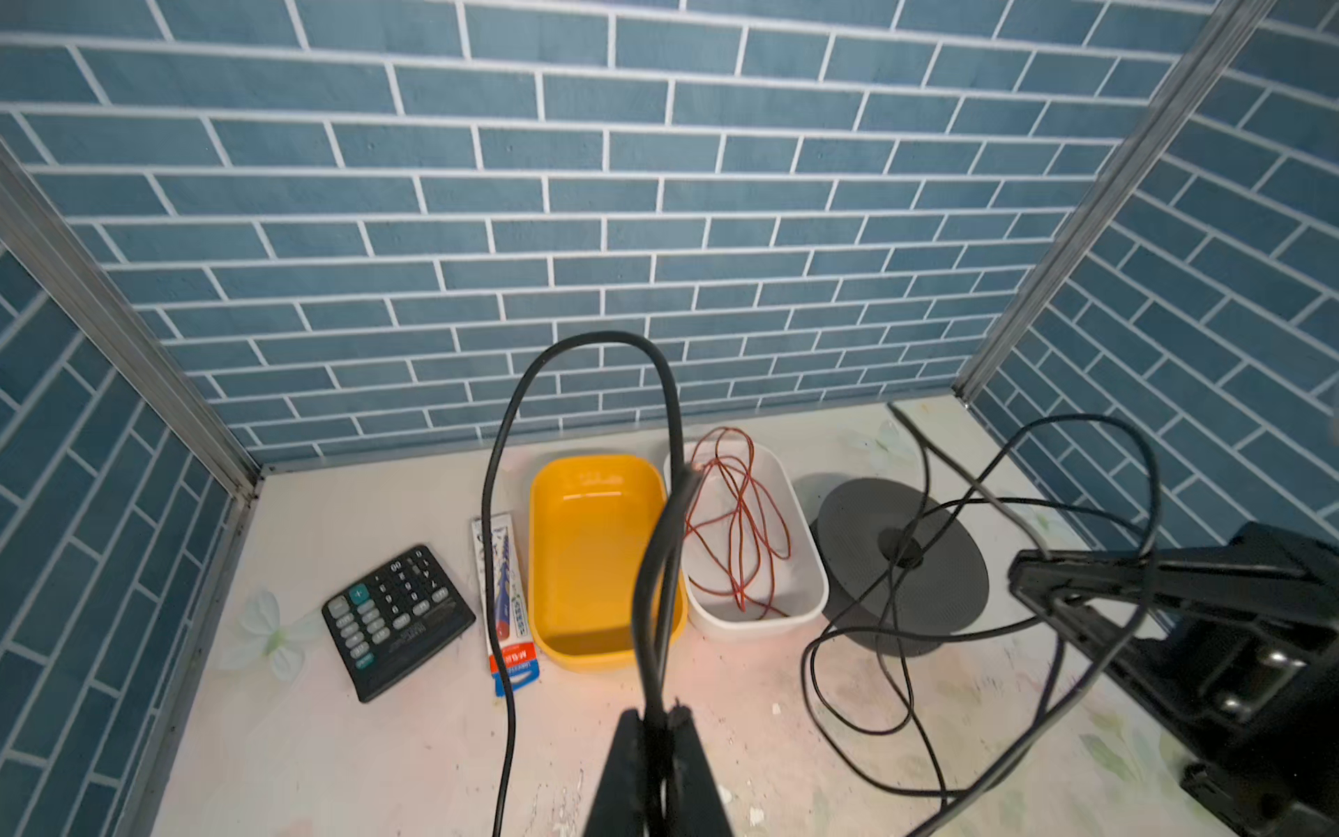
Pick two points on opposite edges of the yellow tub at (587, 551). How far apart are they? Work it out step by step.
Physical span ≈ 25.6 cm
Edges: (592, 670), (598, 456)
Apparent span = sqrt((598 - 592)^2 + (670 - 456)^2) = 214 px
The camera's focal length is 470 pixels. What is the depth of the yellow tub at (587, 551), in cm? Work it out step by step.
Depth = focal length * physical span / apparent span = 470 * 25.6 / 214 = 56.2 cm
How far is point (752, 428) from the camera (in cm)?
76.0
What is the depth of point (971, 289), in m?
0.745
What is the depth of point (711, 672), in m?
0.520
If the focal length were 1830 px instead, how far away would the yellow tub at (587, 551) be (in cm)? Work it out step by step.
Depth = focal length * physical span / apparent span = 1830 * 25.6 / 214 = 218.9 cm
